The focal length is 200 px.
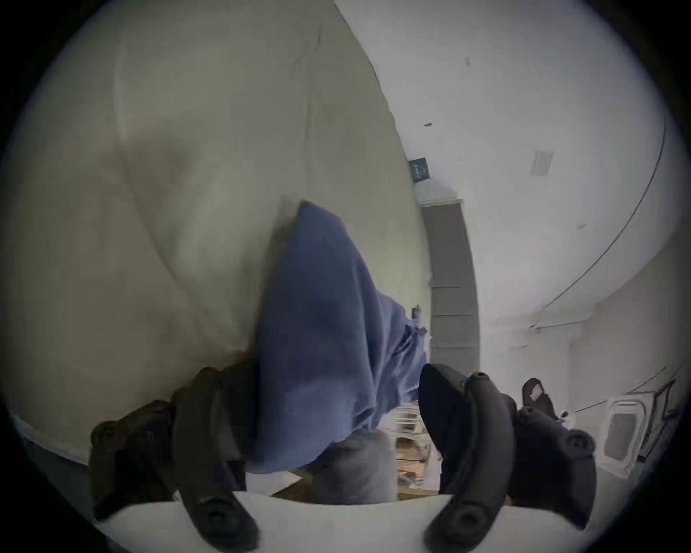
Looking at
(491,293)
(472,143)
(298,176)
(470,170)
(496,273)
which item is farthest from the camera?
(491,293)

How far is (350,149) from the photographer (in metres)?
0.225

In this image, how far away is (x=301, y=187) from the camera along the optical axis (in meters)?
0.133

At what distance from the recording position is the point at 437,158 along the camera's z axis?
3.393 feet

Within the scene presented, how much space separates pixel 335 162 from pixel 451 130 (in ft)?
3.698

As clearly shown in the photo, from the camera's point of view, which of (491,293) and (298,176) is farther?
(491,293)

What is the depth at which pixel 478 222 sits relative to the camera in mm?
1461

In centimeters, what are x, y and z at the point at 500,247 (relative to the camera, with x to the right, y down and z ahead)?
(156.8, -30.6, 167.3)

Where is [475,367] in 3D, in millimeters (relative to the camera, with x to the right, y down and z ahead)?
(617, 427, 787)

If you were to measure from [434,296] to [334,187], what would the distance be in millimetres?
978

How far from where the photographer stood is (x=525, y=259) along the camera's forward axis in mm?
1754

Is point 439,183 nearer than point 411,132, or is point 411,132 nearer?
point 411,132

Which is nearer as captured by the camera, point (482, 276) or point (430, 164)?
point (430, 164)

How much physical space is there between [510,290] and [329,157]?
351.1 cm

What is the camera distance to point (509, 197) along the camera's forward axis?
1.136 meters

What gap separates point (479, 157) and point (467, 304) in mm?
902

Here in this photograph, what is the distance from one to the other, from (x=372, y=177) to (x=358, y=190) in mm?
91

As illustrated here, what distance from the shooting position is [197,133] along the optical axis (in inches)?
2.28

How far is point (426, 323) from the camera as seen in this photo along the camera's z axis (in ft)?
2.904

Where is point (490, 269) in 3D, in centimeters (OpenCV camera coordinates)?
(175.5, -9.6, 208.8)

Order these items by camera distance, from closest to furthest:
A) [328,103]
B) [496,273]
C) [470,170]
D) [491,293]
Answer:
[328,103] → [470,170] → [496,273] → [491,293]

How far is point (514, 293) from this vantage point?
2.618 m

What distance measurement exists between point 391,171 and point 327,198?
0.403 meters
